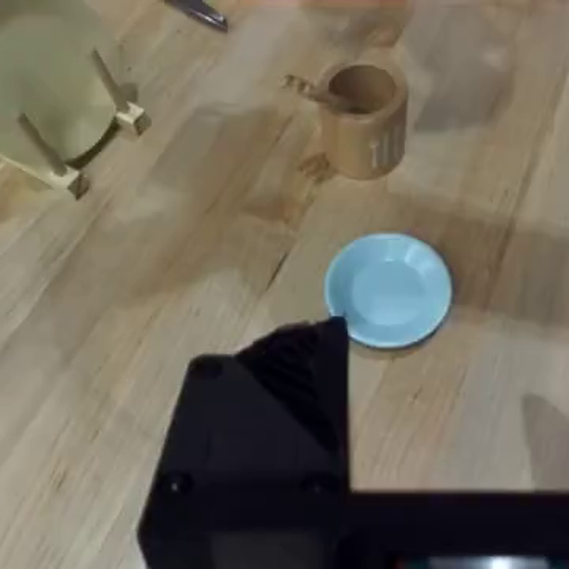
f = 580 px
Would the blue plate at pixel (388, 275) make it through a 4.9 cm-wide passage? Write 1 for yes and 0 for no.
0
need width of the wooden container at pixel (365, 84)
Report lengths in centimetres. Digits only.
5.5
Estimate the distance between the camera and the wooden container at pixel (365, 84). Report lengths in centimetres. Digits only.
39.1
